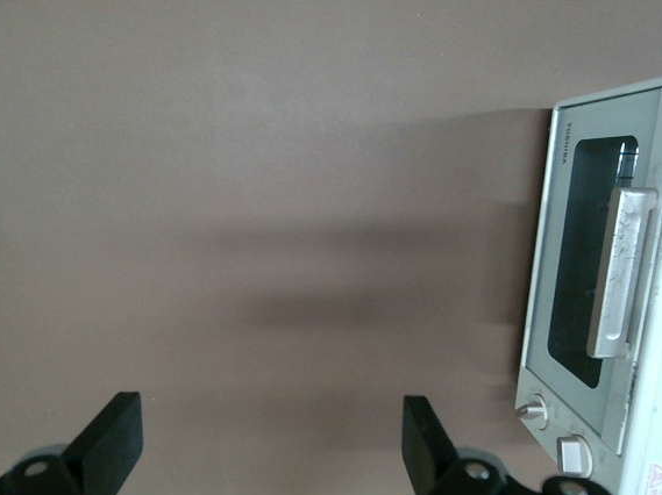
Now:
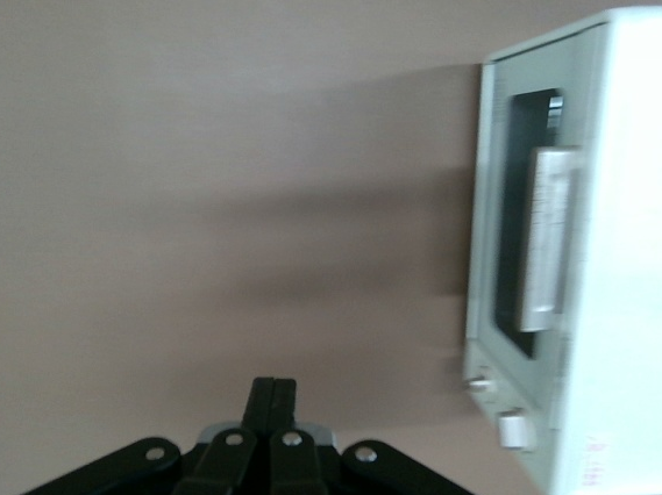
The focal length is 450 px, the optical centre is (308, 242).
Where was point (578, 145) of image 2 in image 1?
[654, 188]
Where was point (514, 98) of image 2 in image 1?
[584, 142]
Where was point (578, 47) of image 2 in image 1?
[657, 100]
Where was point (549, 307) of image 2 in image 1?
[619, 336]
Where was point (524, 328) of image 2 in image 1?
[594, 354]
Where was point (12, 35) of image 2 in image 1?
[127, 59]
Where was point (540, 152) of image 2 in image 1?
[622, 192]
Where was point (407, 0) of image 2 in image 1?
[482, 49]
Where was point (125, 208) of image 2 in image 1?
[207, 220]
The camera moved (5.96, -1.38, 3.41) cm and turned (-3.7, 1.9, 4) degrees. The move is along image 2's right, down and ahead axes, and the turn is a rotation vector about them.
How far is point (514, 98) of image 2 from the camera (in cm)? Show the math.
Match in image 1: (584, 142)
Lens distortion: small
With the camera's turn undone = (584, 142) rotated by (3.7, -1.9, -4) degrees = (560, 95)
Parallax in x = 560 - 514 = 46 px
Pixels from centre = 560 - 308 = 252 px
Depth = (focal length · move right - pixels from centre · move ahead) / parallax = (450 · 5.96 - 252 · 3.41) / 46 = (2682 - 859.32) / 46 = 1822.68 / 46 = 39.6 cm
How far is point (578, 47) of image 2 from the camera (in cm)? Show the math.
Match in image 1: (657, 100)
Lens distortion: small
With the camera's turn undone = (657, 100) rotated by (3.7, -1.9, -4) degrees = (630, 48)
Parallax in x = 630 - 578 = 52 px
Pixels from centre = 630 - 308 = 322 px
Depth = (focal length · move right - pixels from centre · move ahead) / parallax = (450 · 5.96 - 322 · 3.41) / 52 = (2682 - 1098.02) / 52 = 1583.98 / 52 = 30.5 cm
